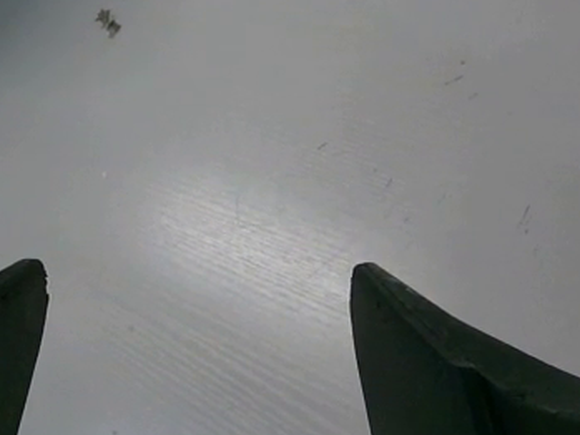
Compare the depth of point (x=501, y=284) and point (x=123, y=299); which is closer to the camera?
Point (x=501, y=284).
Is point (x=344, y=40) out past 20 cm from the camera? (yes/no)
Yes.
How far back from the lens is point (x=301, y=218)? (in cm)
Approximately 37.8 cm.
